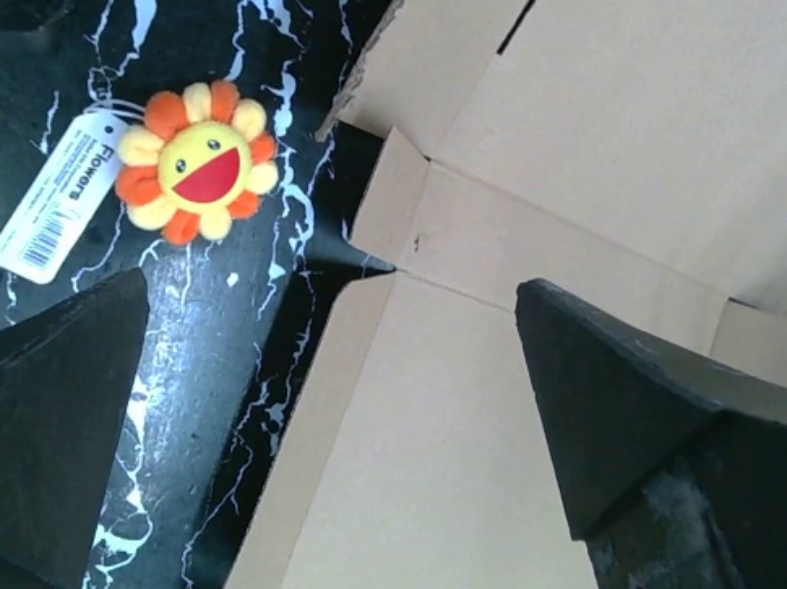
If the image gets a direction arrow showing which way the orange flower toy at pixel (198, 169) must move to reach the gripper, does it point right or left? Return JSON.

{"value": "right"}

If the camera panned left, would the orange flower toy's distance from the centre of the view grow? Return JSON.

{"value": "no"}

